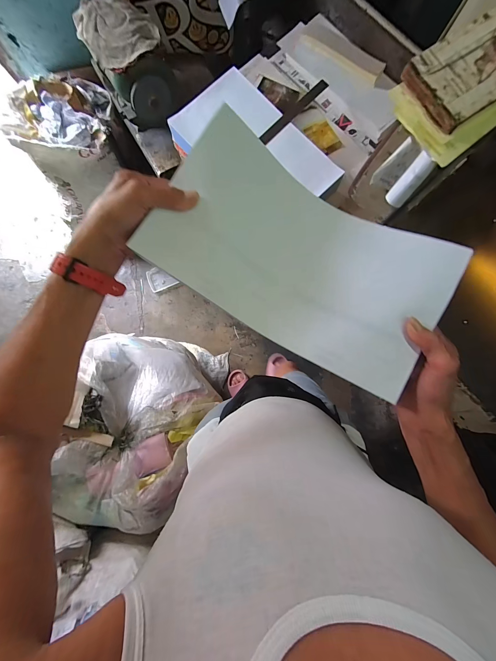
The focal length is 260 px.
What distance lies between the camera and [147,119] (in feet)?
2.537

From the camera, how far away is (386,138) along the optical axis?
400 millimetres

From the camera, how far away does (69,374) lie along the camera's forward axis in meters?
0.295

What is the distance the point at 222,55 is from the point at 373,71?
2.017 feet

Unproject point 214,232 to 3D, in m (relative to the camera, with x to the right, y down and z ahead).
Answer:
(-0.038, -0.111, 0.300)

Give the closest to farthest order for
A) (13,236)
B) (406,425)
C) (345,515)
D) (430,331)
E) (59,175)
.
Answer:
(345,515) → (430,331) → (406,425) → (59,175) → (13,236)

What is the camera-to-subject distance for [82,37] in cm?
65.5

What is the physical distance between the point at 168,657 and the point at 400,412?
1.033ft

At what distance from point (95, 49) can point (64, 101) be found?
0.440 m

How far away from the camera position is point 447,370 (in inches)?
10.91

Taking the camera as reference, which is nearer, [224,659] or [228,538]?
[224,659]

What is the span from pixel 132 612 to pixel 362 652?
0.424 feet

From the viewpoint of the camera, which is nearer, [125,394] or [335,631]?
[335,631]

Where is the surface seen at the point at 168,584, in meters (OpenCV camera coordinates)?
(-0.052, 0.166, 0.173)

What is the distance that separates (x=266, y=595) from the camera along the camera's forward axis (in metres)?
0.158

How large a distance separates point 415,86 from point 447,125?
2.65 inches

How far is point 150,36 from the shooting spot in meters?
0.671

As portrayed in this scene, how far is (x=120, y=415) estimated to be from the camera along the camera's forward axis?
0.782 m

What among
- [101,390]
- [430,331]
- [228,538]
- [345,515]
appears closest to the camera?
[228,538]

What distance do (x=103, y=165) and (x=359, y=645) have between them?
142.9 cm

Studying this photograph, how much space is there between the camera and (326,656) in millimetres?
136

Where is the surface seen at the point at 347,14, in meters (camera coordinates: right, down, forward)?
(0.234, -0.745, 0.622)

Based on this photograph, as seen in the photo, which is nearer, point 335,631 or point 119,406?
point 335,631
